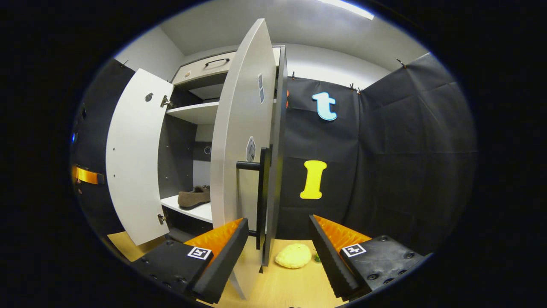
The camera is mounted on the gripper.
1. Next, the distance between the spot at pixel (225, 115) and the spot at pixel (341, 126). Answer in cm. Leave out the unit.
98.9
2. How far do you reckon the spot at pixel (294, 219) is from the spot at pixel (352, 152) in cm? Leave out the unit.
72.6
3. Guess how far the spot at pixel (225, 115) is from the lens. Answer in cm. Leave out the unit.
11.4
